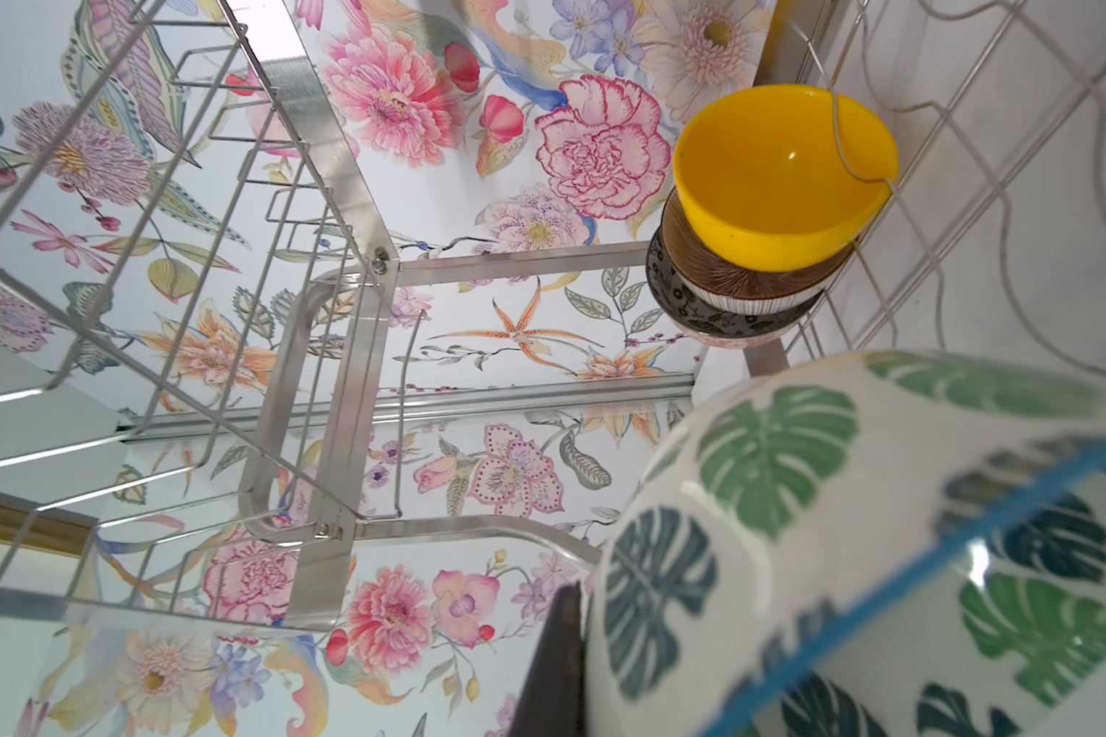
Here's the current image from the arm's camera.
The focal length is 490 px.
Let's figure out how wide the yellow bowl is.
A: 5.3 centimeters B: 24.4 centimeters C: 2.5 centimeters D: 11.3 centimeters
D: 11.3 centimeters
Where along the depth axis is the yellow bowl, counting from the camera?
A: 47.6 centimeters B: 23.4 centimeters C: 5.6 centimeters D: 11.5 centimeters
B: 23.4 centimeters
